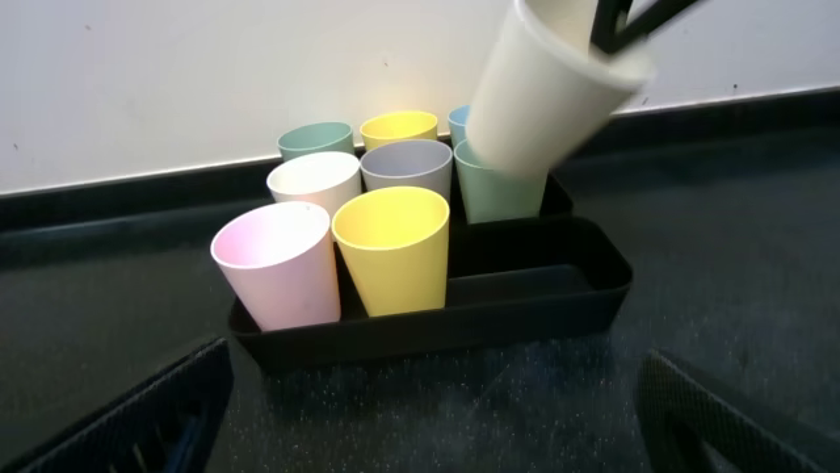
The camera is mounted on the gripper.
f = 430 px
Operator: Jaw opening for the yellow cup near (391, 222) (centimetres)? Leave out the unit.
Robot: 6.3
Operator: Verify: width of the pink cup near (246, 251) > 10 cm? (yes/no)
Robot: No
